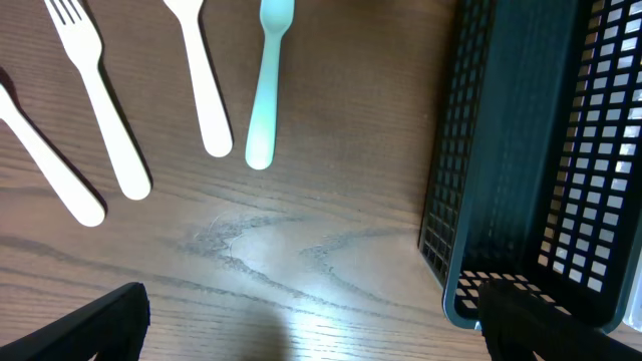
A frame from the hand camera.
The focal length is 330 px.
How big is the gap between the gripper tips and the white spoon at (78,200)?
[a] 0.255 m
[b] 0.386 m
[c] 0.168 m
a
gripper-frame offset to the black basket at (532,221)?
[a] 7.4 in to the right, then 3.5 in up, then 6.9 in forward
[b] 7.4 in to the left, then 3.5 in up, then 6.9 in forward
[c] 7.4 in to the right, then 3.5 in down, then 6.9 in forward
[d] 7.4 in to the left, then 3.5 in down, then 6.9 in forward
c
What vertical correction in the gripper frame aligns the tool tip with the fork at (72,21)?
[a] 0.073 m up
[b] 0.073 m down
a
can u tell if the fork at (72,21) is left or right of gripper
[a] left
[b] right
a
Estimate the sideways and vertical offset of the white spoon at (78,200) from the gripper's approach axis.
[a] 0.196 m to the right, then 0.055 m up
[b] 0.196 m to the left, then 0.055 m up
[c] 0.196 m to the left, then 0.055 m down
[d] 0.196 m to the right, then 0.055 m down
c
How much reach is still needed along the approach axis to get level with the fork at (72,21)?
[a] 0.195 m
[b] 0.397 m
a
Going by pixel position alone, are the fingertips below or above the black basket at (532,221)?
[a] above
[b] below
b
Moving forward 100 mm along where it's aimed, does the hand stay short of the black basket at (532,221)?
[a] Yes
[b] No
a
